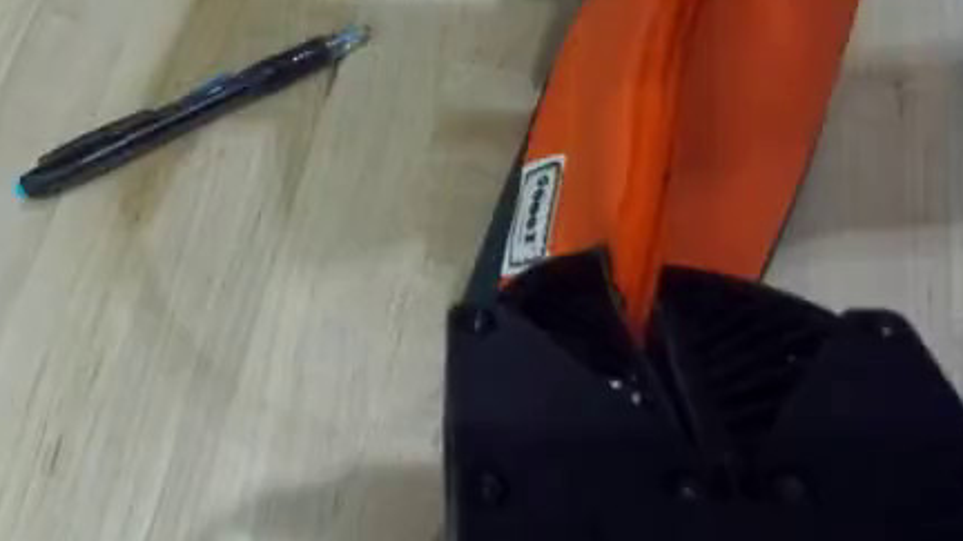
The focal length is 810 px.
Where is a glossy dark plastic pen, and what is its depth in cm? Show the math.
Position in the image: (134, 134)
Edge pixels: (15, 188), (369, 33)
Size in the image = sqrt((369 - 15)**2 + (188 - 33)**2) = 386 px
Physical size ~ 14.7 cm
Distance from the camera = focal length * physical size / size in the image = 810 * 14.7 / 386 = 30.8 cm
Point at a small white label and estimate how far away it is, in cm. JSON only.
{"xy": [540, 181], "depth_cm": 23.7}
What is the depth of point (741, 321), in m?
0.15
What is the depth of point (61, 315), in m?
0.29
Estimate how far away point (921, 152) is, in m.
0.29
